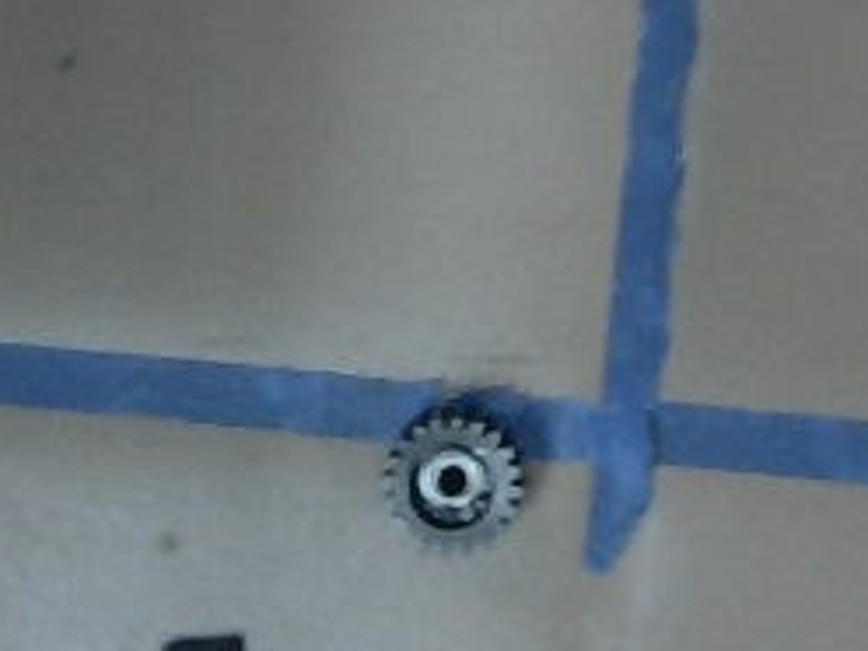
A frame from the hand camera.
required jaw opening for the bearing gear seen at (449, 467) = 2.1 cm.
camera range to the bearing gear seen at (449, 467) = 25.4 cm.
